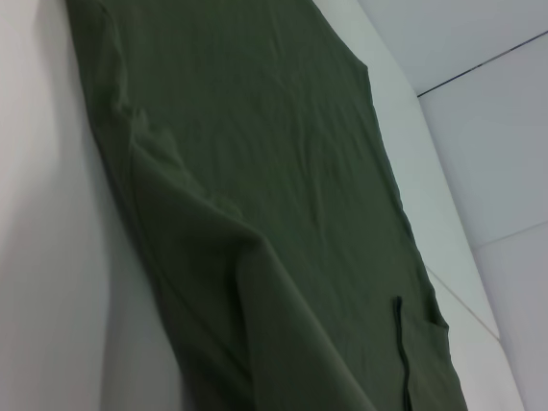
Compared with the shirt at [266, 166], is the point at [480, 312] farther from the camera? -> Yes
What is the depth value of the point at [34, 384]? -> About 18.2 centimetres
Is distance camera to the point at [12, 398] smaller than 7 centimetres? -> No
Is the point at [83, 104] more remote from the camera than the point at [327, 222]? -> No
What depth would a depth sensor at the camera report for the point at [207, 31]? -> About 40.5 centimetres
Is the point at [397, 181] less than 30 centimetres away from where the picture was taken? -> No
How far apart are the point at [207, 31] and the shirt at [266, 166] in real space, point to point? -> About 10.2 centimetres
